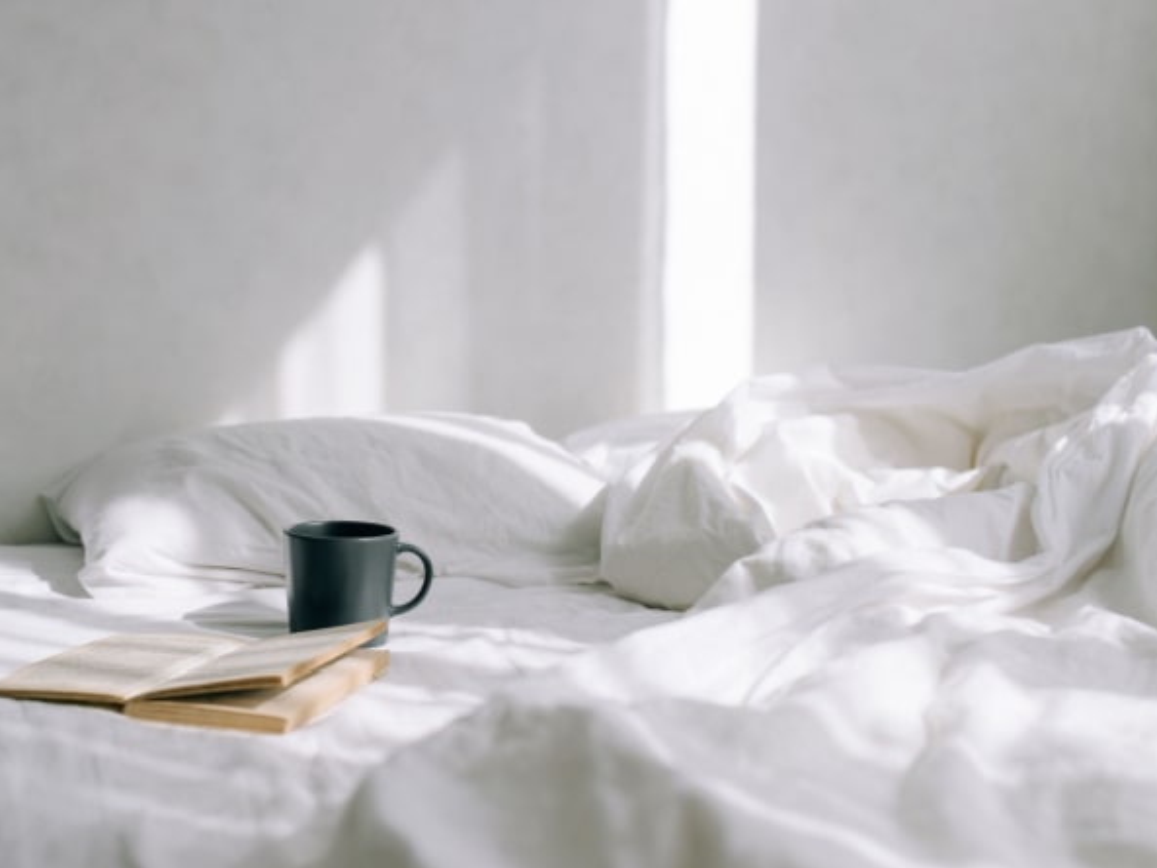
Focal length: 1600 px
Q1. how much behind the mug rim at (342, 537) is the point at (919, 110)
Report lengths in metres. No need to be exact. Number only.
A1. 1.1

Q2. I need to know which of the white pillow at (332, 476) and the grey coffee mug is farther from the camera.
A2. white pillow

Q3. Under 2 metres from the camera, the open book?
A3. yes

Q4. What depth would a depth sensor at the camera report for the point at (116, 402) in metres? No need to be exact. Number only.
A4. 1.8

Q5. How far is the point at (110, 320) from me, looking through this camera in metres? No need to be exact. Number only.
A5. 1.8

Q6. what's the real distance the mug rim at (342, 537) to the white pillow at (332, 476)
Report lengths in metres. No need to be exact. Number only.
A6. 0.4

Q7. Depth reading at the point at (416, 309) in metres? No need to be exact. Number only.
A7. 2.0

